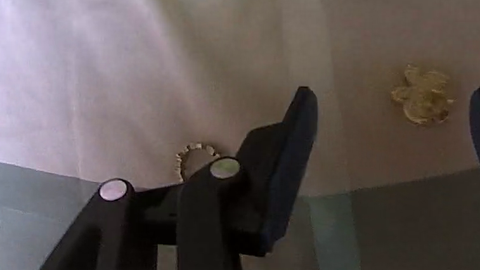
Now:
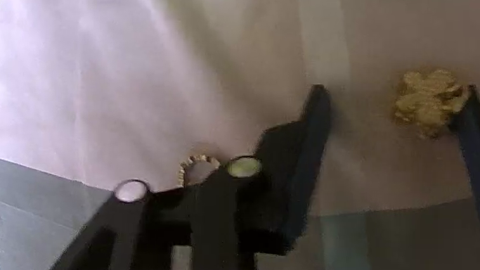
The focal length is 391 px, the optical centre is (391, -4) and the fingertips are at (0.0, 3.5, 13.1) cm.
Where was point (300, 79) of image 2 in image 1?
[286, 76]
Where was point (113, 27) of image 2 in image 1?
[107, 29]
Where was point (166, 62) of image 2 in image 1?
[161, 60]
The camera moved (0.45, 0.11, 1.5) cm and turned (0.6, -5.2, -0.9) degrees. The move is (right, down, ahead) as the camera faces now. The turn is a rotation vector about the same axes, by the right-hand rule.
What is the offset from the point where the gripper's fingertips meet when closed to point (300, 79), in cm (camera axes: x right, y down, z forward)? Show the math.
In image 1: (286, 76)
Lens distortion: small
Without the rotation = (286, 76) rotated by (-0.6, 5.2, 0.9) degrees = (322, 77)
Parallax in x = 322 - 300 = 22 px
Pixels from centre = 322 - 391 = -69 px
Depth = (focal length · move right - pixels from centre · move ahead) / parallax = (391 · 0.45 - (-69) · 1.5) / 22 = (175.95 - (-103.5)) / 22 = 279.45 / 22 = 12.7 cm
Right of the camera ≈ -3.1 cm
Down from the camera ≈ 2.8 cm
From the fingertips = (right, down, depth) - fingertips = (-3.1, 2.8, 12.7) - (0.0, 3.5, 13.1) = (-3.1, -0.7, -0.4) cm
Between the fingers? maybe
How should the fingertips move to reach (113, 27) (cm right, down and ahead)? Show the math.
In image 1: (107, 29)
Lens distortion: significant, but it mostly cancels in the depth
Without the rotation = (107, 29) rotated by (-0.6, 5.2, 0.9) degrees = (157, 27)
Parallax in x = 157 - 113 = 44 px
Pixels from centre = 157 - 391 = -234 px
Depth = (focal length · move right - pixels from centre · move ahead) / parallax = (391 · 0.45 - (-234) · 1.5) / 44 = (175.95 - (-351)) / 44 = 526.95 / 44 = 12.0 cm
Right of the camera ≈ -10.5 cm
Down from the camera ≈ 1.2 cm
From the fingertips = (right, down, depth) - fingertips = (-10.5, 1.2, 12.0) - (0.0, 3.5, 13.1) = (-10.5, -2.3, -1.1) cm
Between the fingers? no
